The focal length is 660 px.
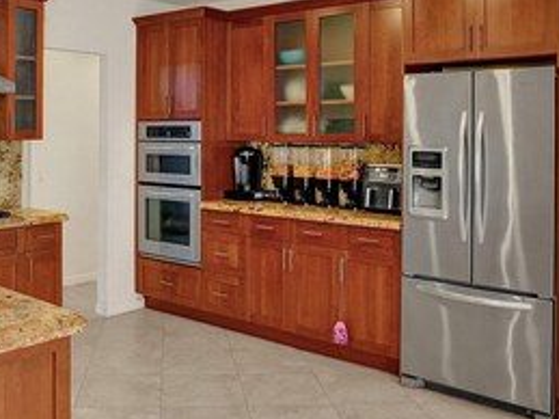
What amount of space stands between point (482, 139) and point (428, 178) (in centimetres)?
39

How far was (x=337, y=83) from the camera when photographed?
473 centimetres

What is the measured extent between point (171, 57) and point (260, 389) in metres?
2.65

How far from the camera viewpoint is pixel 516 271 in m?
3.76

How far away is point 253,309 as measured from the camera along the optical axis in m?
4.91

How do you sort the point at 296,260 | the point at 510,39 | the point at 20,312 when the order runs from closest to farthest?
1. the point at 20,312
2. the point at 510,39
3. the point at 296,260

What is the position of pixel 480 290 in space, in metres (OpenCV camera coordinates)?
(1.08, 0.42, 3.90)

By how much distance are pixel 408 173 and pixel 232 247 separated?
153cm

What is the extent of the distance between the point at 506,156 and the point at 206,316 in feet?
8.59

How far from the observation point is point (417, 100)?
156 inches

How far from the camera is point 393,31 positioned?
4.39m

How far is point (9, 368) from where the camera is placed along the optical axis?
182 centimetres

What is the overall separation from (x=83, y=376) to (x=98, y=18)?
9.05ft

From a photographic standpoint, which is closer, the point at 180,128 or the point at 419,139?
the point at 419,139

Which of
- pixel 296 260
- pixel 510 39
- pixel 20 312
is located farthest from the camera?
pixel 296 260

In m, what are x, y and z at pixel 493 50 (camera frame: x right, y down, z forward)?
(1.17, -0.90, 3.78)

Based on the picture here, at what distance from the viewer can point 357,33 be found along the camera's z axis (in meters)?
4.52

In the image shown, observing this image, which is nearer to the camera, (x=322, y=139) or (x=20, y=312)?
(x=20, y=312)

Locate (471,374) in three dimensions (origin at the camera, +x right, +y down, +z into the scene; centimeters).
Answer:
(103, 89, 396)

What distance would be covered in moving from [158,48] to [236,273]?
1920mm

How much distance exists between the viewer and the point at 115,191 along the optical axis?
17.4 ft

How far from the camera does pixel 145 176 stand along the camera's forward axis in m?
5.41

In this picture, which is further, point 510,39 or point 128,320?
point 128,320
